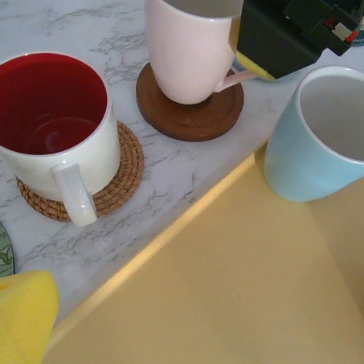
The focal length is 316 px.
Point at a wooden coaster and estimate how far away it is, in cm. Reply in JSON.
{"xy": [190, 120], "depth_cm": 30.6}
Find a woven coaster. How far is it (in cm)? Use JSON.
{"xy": [120, 172], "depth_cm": 27.6}
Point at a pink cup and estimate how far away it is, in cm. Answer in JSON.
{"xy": [187, 48], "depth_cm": 22.7}
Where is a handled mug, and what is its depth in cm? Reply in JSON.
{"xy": [45, 120], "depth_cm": 26.5}
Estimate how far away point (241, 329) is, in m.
0.246
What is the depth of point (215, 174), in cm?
29.9
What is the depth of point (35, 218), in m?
0.254
